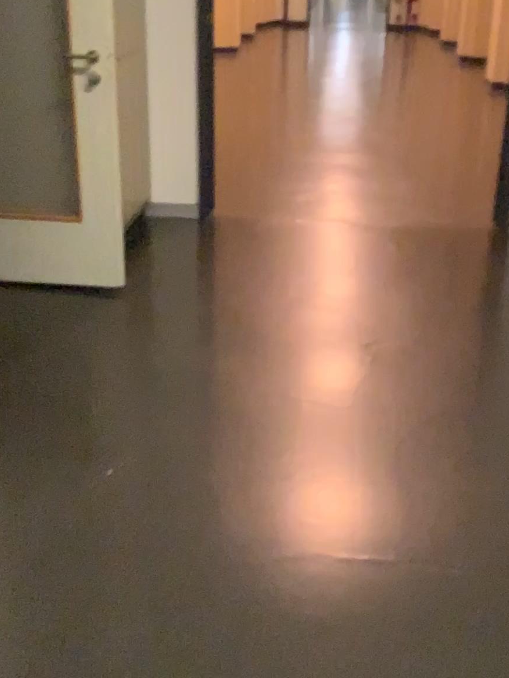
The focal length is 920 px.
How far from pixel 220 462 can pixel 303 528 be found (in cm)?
42

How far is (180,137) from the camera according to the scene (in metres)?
4.93

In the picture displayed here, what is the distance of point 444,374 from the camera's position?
11.1 ft

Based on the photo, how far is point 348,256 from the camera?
15.1 feet

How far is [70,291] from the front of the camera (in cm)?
409

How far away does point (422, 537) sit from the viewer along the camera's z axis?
2.43m

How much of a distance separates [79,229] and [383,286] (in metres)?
1.39

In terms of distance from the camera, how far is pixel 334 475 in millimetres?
2732

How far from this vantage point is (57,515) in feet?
8.23

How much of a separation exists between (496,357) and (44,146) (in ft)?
6.99

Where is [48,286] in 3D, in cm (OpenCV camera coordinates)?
(-91, -23, 412)

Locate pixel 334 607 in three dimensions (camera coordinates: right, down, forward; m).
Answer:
(0.19, 0.63, 2.17)

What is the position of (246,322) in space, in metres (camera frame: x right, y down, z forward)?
(-0.03, -0.07, 3.82)

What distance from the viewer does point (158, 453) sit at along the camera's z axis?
284 centimetres

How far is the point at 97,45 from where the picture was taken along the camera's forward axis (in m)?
3.77
